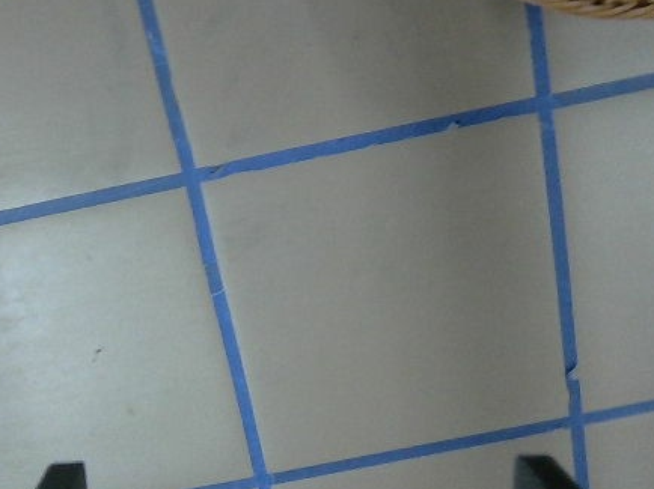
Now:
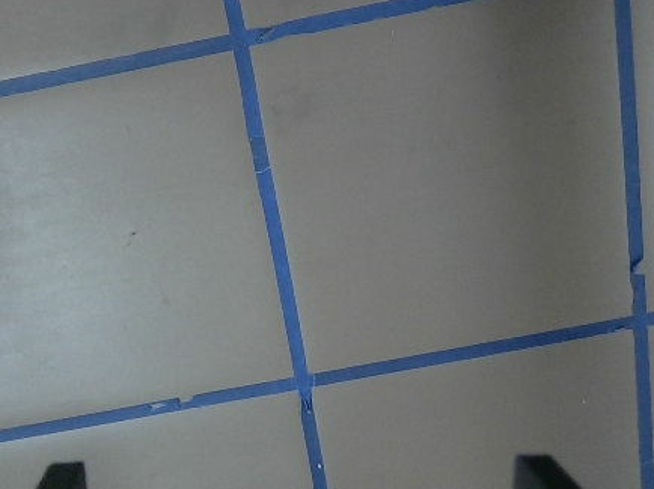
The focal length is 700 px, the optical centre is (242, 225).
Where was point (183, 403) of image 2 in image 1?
out of view
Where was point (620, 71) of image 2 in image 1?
[549, 199]
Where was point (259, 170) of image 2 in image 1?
[214, 293]
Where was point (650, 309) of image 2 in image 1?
[585, 410]
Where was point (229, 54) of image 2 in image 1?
[182, 190]
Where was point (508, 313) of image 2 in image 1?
[452, 416]
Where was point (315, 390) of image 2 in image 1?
[274, 488]
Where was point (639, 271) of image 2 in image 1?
[574, 377]
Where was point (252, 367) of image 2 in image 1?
[213, 469]
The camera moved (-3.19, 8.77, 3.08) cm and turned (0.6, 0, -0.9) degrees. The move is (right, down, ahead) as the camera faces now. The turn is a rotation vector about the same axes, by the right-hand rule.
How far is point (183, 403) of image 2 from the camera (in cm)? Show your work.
Match in image 1: out of view, so can't triangulate
Depth by eye ~ 50.0 cm
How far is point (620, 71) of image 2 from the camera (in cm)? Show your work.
Match in image 1: (549, 199)
Lens distortion: small
Without the rotation = (549, 199) rotated by (-0.6, 0, 0.9) degrees = (549, 211)
Disparity in y = 211 - 71 = 140 px
Pixels from centre = 211 - 225 = -14 px
Depth = (focal length * move down - pixels from centre * move ahead) / disparity = (700 * 8.77 - (-14) * 3.08) / 140 = (6139 - (-43.12)) / 140 = 6182.12 / 140 = 44.2 cm
